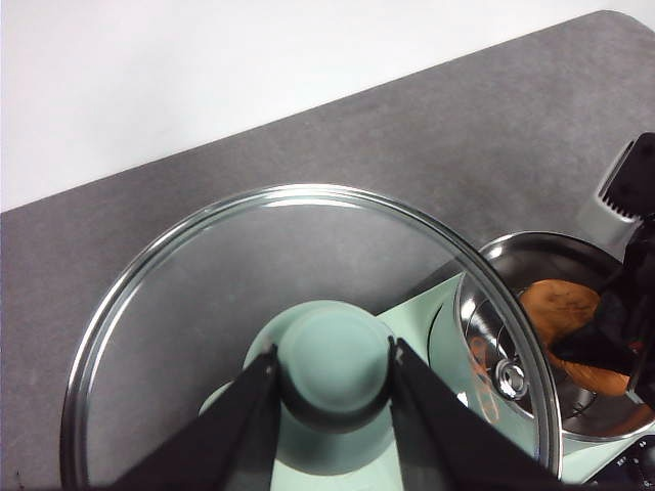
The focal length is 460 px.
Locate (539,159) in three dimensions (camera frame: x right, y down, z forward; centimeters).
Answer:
(26.9, -11.4, 61.4)

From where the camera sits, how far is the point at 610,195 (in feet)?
0.942

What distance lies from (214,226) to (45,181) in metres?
0.420

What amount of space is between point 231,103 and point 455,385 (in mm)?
403

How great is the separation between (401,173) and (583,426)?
1.139ft

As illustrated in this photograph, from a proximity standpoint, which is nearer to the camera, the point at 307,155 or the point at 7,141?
the point at 7,141

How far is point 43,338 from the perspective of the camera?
1.426 ft

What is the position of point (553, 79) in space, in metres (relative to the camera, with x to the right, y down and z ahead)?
(0.329, -0.252, 0.706)

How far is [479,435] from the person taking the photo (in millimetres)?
77

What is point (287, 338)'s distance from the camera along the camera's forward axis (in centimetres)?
11.3

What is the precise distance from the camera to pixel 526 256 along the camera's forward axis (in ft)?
1.251

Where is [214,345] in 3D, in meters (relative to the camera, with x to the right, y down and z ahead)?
(-0.103, 0.085, 0.397)

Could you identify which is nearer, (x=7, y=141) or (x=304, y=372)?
(x=304, y=372)

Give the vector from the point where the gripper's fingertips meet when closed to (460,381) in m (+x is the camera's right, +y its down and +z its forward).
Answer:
(0.091, 0.070, 0.220)

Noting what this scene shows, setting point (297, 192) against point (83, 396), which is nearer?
point (83, 396)

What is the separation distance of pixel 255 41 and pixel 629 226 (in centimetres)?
40.4

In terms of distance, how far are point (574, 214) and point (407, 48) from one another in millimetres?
313

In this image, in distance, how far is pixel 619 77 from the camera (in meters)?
0.723

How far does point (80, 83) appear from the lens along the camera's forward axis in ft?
1.440

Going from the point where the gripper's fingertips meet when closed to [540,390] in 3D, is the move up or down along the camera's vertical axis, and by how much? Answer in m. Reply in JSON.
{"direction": "down", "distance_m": 0.019}

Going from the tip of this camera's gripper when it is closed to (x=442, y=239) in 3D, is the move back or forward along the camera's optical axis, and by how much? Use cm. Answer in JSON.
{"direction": "forward", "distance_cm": 6.9}

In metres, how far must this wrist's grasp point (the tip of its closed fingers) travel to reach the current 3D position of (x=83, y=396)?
0.084

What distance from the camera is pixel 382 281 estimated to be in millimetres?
474

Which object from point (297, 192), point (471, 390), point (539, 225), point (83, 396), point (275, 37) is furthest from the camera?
point (539, 225)

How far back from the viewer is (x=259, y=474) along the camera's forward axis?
101 mm

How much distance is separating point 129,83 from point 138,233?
0.154m

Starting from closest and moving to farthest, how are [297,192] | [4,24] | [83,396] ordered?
[83,396] < [297,192] < [4,24]
